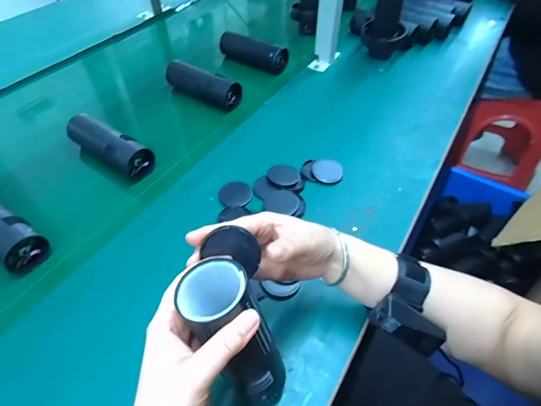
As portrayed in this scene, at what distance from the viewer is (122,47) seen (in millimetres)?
1944

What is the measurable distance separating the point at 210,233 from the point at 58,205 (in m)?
2.17

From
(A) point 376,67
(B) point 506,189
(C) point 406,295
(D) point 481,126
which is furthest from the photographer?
(D) point 481,126

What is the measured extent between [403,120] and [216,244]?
0.56m

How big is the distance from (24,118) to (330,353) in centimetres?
218.1

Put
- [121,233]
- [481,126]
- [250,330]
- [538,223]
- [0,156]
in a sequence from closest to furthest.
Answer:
[250,330] → [121,233] → [538,223] → [481,126] → [0,156]

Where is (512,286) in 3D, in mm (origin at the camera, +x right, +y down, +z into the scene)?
(680, 235, 972)

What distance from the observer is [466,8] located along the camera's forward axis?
0.97m

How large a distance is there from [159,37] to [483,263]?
1.18 meters

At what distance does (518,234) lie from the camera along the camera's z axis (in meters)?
1.26

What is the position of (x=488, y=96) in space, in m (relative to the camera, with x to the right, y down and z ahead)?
(0.800, -0.392, 1.269)

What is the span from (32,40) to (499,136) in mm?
2251

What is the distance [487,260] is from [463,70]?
1.708 feet

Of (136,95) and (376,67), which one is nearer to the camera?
(376,67)

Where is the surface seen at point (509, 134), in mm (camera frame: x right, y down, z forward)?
(1136, -324, 1641)

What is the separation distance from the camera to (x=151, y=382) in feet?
0.77

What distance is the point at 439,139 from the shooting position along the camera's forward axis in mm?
630

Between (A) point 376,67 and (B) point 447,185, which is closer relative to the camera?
(A) point 376,67

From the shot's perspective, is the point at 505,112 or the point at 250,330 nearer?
the point at 250,330

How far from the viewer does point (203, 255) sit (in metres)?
0.29

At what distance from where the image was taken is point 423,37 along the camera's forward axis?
0.88 metres

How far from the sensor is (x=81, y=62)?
2.00 m

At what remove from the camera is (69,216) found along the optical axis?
7.010 feet
